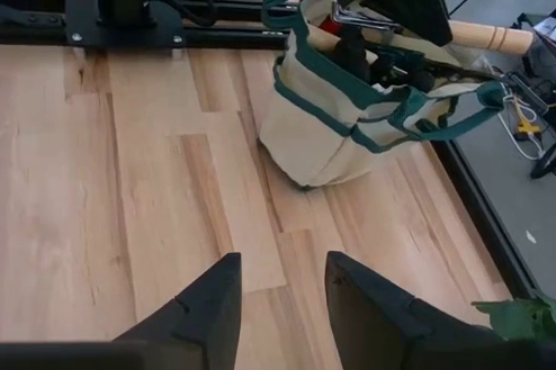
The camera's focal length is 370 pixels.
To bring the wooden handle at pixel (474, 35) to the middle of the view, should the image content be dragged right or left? left
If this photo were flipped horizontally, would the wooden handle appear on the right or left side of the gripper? left
